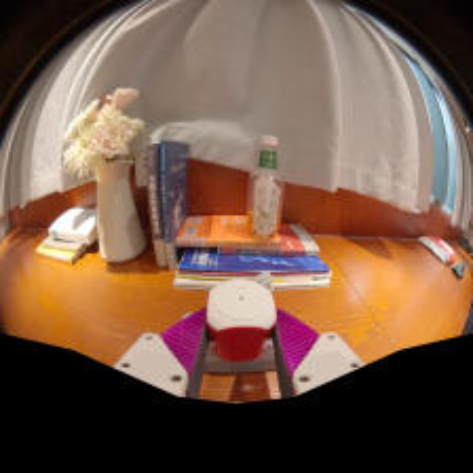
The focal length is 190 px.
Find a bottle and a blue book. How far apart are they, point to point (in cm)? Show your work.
Bottle: at (265, 186), depth ≈ 31.6 cm
Blue book: at (174, 155), depth ≈ 29.6 cm
Gap in the image plane ≈ 17.2 cm
Depth gap = 31.6 - 29.6 = 2.0 cm
Total distance = √(gap in the image plane² + depth gap²) = √(17.2² + 2.0²) = 17.3 cm
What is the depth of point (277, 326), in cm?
12.1
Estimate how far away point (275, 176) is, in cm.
31.8
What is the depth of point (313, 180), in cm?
34.5
